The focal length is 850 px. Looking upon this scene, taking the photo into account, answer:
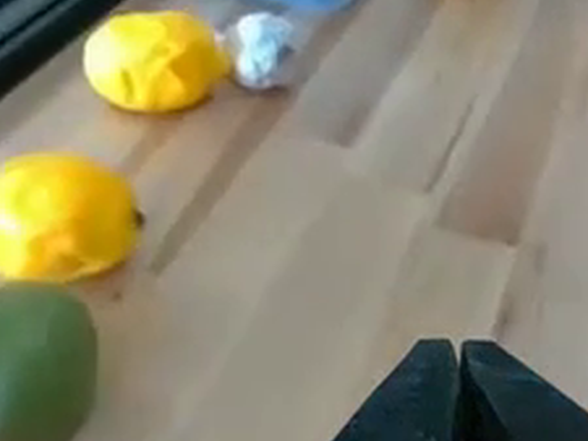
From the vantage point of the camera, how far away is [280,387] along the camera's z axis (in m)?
0.305

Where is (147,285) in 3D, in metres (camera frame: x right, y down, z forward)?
(-0.058, 0.026, 0.347)

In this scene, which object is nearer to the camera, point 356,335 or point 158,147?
point 356,335

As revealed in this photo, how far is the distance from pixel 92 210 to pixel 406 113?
0.598 ft

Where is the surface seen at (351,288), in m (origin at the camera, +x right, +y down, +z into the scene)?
(0.024, 0.028, 0.343)

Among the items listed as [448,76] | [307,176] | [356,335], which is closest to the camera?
[356,335]

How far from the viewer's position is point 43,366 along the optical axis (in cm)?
27.4

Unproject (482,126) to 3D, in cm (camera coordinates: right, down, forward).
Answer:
(9.7, -4.8, 42.9)

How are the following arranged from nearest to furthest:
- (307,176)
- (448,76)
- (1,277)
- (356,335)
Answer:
(356,335)
(1,277)
(307,176)
(448,76)

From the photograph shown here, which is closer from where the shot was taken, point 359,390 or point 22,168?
point 359,390

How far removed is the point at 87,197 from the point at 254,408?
0.101 metres

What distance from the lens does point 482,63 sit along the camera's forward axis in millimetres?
475

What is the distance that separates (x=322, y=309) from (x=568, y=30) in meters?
0.277

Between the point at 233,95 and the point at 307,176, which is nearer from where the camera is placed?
the point at 307,176

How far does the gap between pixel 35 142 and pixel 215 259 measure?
0.419 feet

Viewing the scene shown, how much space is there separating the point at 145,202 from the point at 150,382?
104mm

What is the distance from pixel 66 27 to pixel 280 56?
0.137m

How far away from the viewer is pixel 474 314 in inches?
12.93

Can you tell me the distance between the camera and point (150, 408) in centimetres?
30.1

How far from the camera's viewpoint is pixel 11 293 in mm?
290

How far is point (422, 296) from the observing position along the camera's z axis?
1.107ft

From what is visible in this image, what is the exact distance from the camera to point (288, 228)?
372 millimetres

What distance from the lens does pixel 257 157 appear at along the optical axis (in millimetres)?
413
